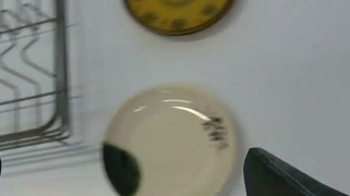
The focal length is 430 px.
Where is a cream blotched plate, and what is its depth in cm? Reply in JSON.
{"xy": [170, 149], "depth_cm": 49.6}
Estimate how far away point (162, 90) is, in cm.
52.4
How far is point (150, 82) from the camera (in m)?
0.534
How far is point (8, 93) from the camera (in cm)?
57.7
